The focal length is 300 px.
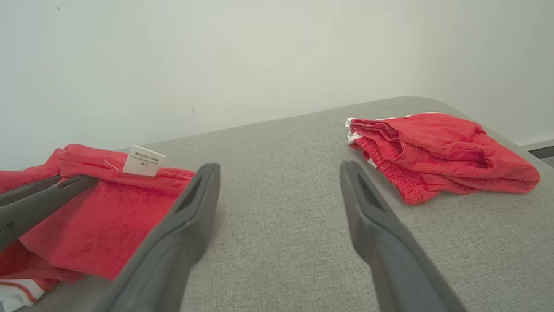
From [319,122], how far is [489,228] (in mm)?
287

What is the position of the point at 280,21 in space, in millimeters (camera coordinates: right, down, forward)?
(8, -271, 606)

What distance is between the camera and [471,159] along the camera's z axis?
28.0 cm

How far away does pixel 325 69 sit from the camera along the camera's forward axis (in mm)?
655

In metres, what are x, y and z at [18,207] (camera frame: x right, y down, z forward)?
(-0.175, 0.035, 0.204)

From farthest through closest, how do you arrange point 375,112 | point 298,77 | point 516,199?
point 298,77 → point 375,112 → point 516,199

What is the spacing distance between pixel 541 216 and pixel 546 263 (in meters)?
0.06

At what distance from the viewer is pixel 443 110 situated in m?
0.49

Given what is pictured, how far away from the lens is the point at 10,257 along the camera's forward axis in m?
0.25

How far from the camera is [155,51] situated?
61.7 cm

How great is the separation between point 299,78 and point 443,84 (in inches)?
13.37

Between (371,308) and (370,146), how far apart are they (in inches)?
6.63

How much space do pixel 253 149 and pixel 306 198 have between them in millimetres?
139

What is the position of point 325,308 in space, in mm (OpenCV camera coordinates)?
(37, 116, 222)

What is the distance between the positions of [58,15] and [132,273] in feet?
2.29

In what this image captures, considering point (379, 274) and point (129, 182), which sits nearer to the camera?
point (379, 274)

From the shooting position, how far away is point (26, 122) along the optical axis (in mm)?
663

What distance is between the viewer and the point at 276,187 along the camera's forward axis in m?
0.34

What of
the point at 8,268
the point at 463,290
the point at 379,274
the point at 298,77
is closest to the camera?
the point at 379,274

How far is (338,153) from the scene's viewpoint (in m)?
0.39

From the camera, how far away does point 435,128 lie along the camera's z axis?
330mm

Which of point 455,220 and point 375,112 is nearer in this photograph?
point 455,220

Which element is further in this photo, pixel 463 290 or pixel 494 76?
pixel 494 76
